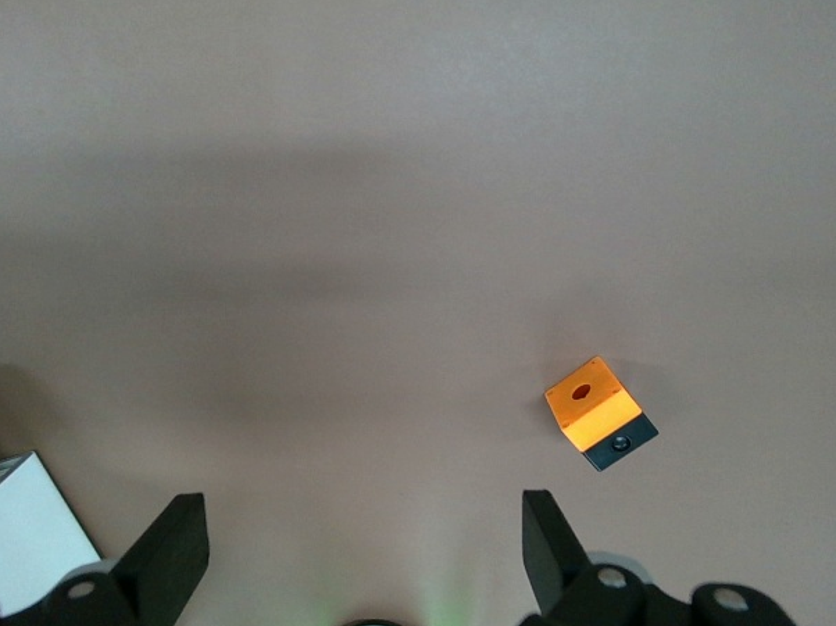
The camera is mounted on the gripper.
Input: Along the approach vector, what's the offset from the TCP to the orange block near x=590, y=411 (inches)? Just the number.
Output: 13.4
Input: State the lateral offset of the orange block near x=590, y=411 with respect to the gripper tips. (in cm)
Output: right by 19.7
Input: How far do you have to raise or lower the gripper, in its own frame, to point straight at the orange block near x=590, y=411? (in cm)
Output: down by 8.3
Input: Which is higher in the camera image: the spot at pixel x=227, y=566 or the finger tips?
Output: the finger tips
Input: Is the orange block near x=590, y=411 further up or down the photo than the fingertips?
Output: up
